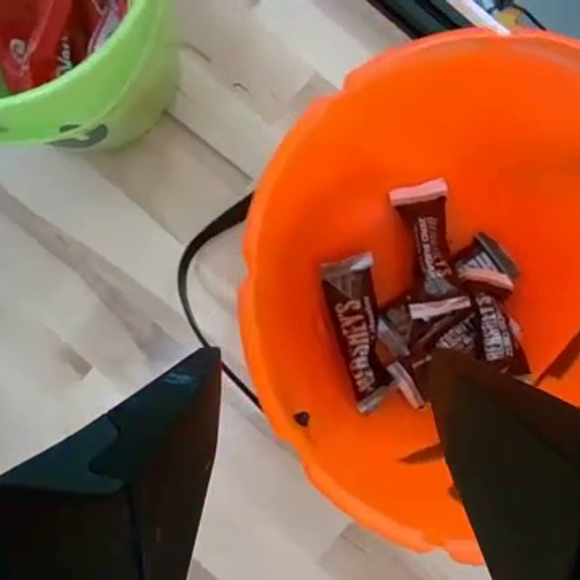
Vertical direction in the photo, the dark brown candy bar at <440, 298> to the orange bucket at <519, 115>: up.
From the jaws, the orange bucket at <519, 115> is off to the right as seen in the photo.
As viewed by the camera, the gripper fingers sit, relative to the dark brown candy bar, on the left.
